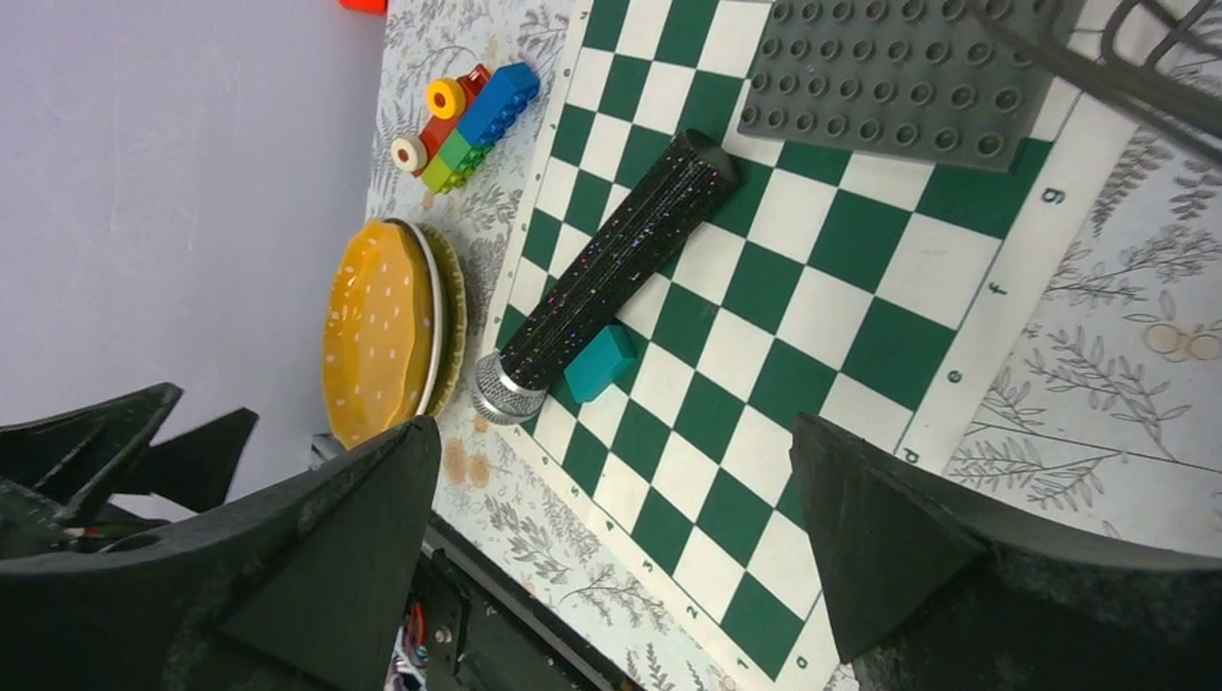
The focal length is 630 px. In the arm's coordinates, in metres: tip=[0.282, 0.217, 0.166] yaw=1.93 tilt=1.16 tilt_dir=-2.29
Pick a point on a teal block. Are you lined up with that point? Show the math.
Teal block: at (604, 360)
Where the gripper would land if it went straight down: (903, 410)
Gap right in the image ≈ -0.168 m
Gap up in the image ≈ 0.027 m
Image right, in the arm's axes = (cos(yaw), sin(yaw)) = (cos(1.93), sin(1.93)) = (-0.352, 0.936)
Image up, in the arm's axes = (-sin(yaw), cos(yaw)) = (-0.936, -0.352)
Move = gap right × image right + gap up × image up = -0.168 × (-0.352, 0.936) + 0.027 × (-0.936, -0.352) = (0.034, -0.167) m
New position = tip + move = (0.282, 0.217) + (0.034, -0.167) = (0.316, 0.050) m
Length of the move = √(0.034² + (-0.167)²) = 0.170 m
Lined up (within 0.02 m)? 0.170 ≥ 0.02, so no
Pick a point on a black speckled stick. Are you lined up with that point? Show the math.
Black speckled stick: at (689, 180)
Where the gripper would land if it went straight down: (903, 410)
Gap right in the image ≈ -0.083 m
Gap up in the image ≈ 0.110 m
Image right, in the arm's axes = (cos(yaw), sin(yaw)) = (cos(1.93), sin(1.93)) = (-0.352, 0.936)
Image up, in the arm's axes = (-sin(yaw), cos(yaw)) = (-0.936, -0.352)
Move = gap right × image right + gap up × image up = -0.083 × (-0.352, 0.936) + 0.110 × (-0.936, -0.352) = (-0.074, -0.116) m
New position = tip + move = (0.282, 0.217) + (-0.074, -0.116) = (0.208, 0.101) m
Length of the move = √((-0.074)² + (-0.116)²) = 0.138 m
Lined up (within 0.02 m)? 0.138 ≥ 0.02, so no
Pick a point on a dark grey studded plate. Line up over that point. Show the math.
Dark grey studded plate: at (884, 78)
Where the gripper would land if it went straight down: (903, 410)
Gap right in the image ≈ 0.002 m
Gap up in the image ≈ 0.138 m
Image right, in the arm's axes = (cos(yaw), sin(yaw)) = (cos(1.93), sin(1.93)) = (-0.352, 0.936)
Image up, in the arm's axes = (-sin(yaw), cos(yaw)) = (-0.936, -0.352)
Move = gap right × image right + gap up × image up = 0.002 × (-0.352, 0.936) + 0.138 × (-0.936, -0.352) = (-0.130, -0.047) m
New position = tip + move = (0.282, 0.217) + (-0.130, -0.047) = (0.152, 0.170) m
Length of the move = √((-0.130)² + (-0.047)²) = 0.138 m
Already lined up (within 0.02 m)? 0.138 ≥ 0.02, so no
